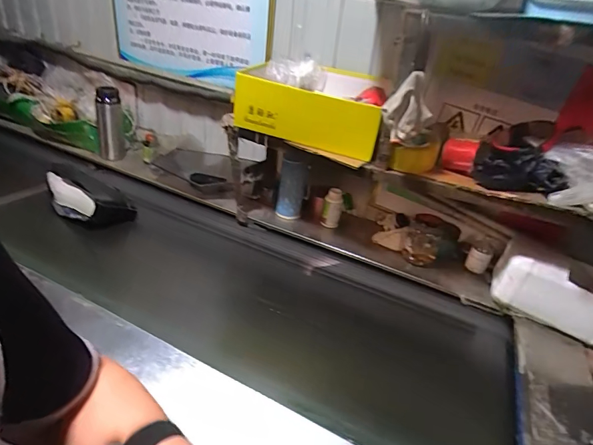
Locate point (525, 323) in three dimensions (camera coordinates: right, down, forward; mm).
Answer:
(510, 224, 874)

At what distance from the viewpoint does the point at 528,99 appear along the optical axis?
89.8cm

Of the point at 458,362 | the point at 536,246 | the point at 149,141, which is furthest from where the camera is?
the point at 149,141

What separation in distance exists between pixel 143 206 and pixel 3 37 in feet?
3.496

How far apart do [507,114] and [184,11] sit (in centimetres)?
90.1

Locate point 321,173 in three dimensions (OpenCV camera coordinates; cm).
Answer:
(7.0, -13.8, 110.0)

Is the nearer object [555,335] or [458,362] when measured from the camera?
[458,362]

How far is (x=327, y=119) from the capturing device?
84.3 centimetres

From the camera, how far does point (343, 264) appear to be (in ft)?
3.249

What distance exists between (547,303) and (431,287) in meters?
0.238

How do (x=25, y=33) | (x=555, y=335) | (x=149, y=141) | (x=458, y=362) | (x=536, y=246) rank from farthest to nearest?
(x=25, y=33) > (x=149, y=141) > (x=536, y=246) > (x=555, y=335) > (x=458, y=362)

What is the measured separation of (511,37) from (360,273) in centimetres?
57.4

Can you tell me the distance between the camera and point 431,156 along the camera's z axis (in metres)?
0.873

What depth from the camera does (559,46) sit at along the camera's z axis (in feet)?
2.248

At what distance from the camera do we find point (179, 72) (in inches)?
46.73

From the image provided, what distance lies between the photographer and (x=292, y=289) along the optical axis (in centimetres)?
89.3

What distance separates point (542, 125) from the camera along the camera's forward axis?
0.895 m

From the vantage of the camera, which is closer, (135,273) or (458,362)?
(458,362)

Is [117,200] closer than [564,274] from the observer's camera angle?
No

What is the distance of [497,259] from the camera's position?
3.381ft

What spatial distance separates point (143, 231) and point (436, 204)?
30.46 inches

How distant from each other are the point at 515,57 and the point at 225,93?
0.751 meters

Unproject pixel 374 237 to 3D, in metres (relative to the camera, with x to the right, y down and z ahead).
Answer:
(0.215, 0.041, 1.074)
